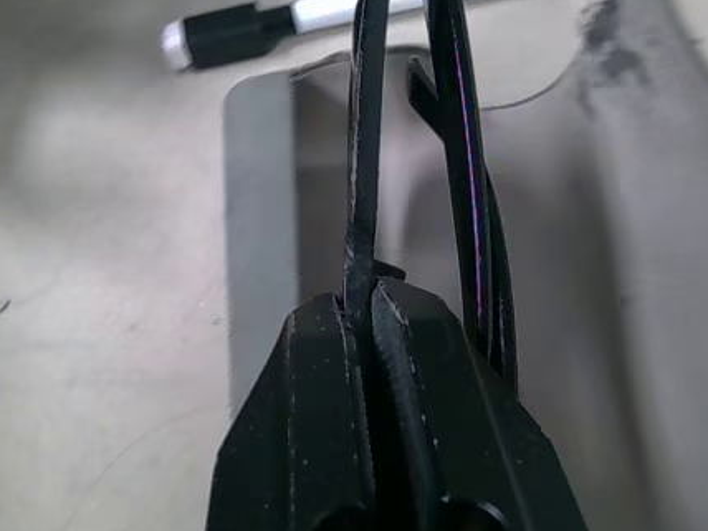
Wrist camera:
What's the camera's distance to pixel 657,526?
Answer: Roughly 13.8cm.
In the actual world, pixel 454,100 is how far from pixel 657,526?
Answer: It comes to 9.6cm.
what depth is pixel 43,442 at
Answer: Roughly 15.9cm from the viewpoint.
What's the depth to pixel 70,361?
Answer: Roughly 16.7cm.
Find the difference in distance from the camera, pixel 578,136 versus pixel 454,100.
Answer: My estimate is 7.4cm.
